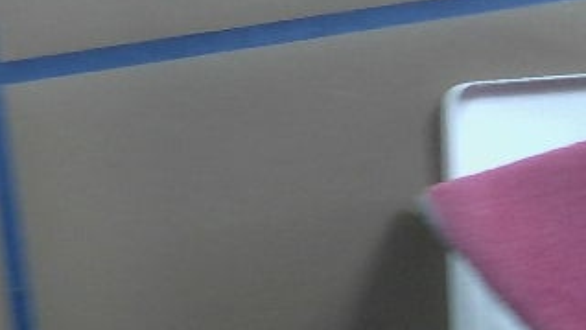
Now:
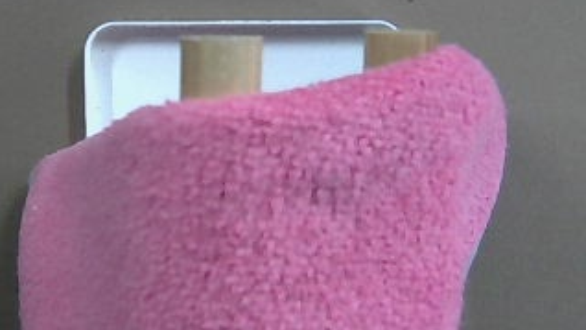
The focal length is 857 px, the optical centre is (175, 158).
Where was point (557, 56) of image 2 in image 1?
out of view
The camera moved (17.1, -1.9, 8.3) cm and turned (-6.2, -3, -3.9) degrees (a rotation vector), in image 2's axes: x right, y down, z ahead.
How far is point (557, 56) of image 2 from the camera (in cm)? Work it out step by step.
In image 1: out of view, so can't triangulate
Estimated depth ≈ 29.3 cm
